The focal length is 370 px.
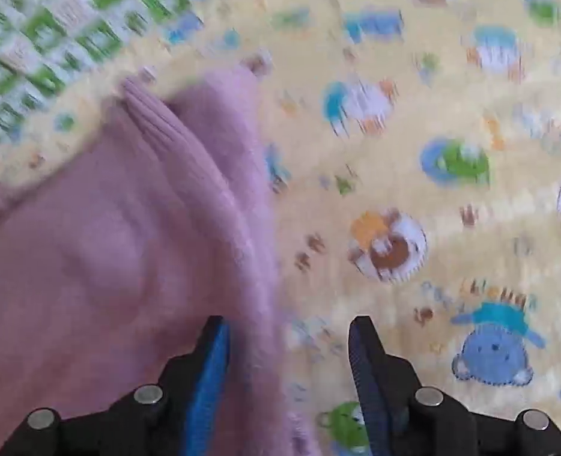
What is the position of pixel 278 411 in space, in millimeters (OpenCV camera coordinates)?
(-1, 59, 109)

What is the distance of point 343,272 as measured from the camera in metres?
0.15

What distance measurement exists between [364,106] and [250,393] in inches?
5.28

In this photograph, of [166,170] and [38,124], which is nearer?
[166,170]

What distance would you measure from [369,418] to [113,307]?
137mm

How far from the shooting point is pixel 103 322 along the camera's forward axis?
168mm

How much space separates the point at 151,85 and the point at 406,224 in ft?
0.72

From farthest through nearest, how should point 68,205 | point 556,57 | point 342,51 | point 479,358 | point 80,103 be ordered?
point 80,103 > point 68,205 > point 342,51 > point 556,57 > point 479,358

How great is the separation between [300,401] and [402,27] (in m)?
0.19

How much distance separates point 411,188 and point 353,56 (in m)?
0.08

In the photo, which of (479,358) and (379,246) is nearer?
(479,358)

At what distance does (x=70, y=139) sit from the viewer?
284mm

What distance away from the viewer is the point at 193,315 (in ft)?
0.47

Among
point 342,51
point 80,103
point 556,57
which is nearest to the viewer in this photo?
point 556,57

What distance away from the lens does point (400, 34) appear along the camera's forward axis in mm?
173

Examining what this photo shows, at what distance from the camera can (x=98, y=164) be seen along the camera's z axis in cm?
21.0

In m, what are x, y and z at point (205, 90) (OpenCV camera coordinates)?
(-0.038, -0.070, 0.175)

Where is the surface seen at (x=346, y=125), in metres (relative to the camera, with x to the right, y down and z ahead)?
(0.031, -0.049, 0.168)

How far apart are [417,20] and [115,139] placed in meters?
0.19

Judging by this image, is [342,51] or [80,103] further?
[80,103]

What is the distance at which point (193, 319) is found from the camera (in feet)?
0.46

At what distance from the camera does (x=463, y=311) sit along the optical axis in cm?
12.1

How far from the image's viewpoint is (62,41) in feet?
0.92
